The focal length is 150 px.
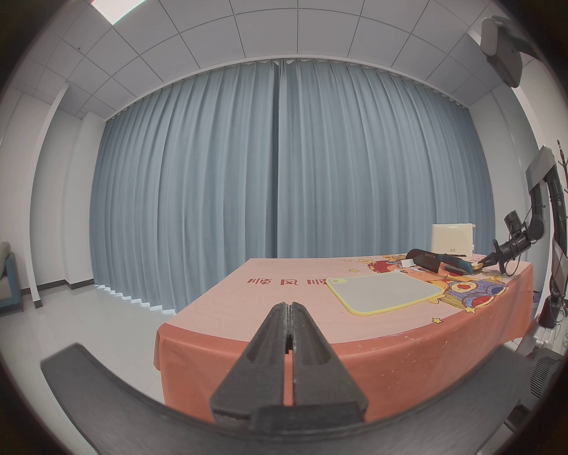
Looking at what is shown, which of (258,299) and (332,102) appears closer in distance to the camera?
(258,299)

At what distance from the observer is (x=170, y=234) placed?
1.26m

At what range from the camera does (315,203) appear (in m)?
1.23

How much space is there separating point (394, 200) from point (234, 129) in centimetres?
156.6

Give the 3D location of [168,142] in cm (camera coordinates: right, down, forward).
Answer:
(-123.9, -92.7, 125.2)

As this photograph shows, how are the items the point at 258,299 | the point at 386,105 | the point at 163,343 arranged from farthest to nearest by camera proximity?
1. the point at 386,105
2. the point at 258,299
3. the point at 163,343

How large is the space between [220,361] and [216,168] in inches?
54.79

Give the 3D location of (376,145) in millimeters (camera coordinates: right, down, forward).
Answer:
(846, -776, 1175)

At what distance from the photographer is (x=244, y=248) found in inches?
47.26

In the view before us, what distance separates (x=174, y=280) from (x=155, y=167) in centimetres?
119.4

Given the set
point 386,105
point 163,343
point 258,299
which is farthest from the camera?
point 386,105

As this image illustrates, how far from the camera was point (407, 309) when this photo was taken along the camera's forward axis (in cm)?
20.7

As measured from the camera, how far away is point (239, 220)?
47.50 inches

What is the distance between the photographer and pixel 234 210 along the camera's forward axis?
122.9cm

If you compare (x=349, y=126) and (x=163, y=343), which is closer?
(x=163, y=343)

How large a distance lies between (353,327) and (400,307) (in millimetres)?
114

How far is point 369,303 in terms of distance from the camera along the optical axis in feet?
0.83

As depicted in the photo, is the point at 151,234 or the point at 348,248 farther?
the point at 151,234

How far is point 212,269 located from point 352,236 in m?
1.23

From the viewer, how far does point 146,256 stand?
128.5cm

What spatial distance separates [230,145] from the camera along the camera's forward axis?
1217 mm

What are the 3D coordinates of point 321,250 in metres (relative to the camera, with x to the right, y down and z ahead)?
(0.299, 0.171, 1.221)

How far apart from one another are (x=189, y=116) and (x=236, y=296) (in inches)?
74.00
